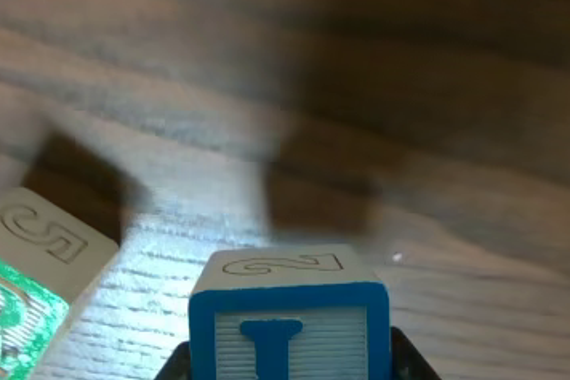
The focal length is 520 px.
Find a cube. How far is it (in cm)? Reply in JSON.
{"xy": [289, 307], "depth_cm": 8.1}
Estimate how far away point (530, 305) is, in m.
0.131
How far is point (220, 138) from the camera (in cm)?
12.4
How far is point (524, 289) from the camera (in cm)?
13.0
